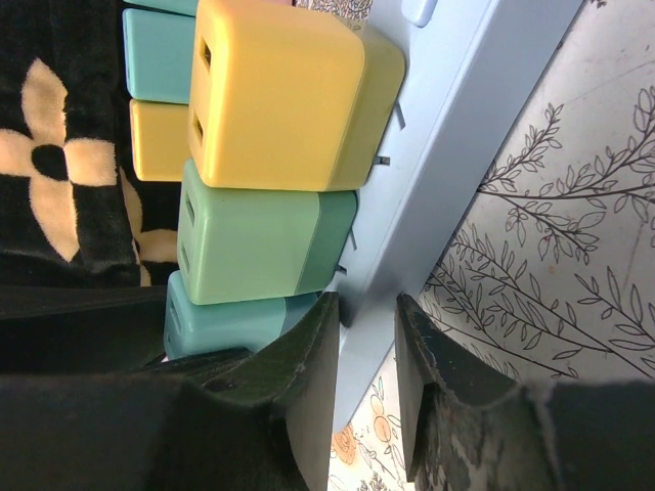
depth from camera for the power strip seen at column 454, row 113 3.9 inches
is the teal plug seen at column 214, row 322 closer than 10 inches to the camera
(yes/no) yes
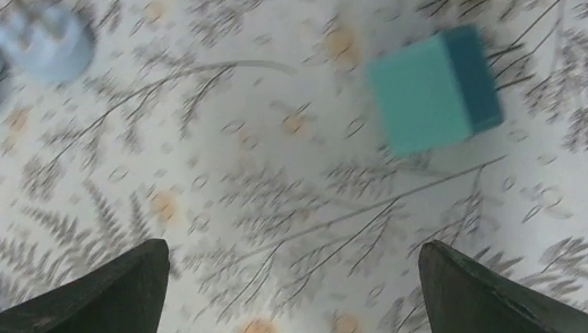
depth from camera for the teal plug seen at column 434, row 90 7.4 inches
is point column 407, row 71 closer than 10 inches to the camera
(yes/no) yes
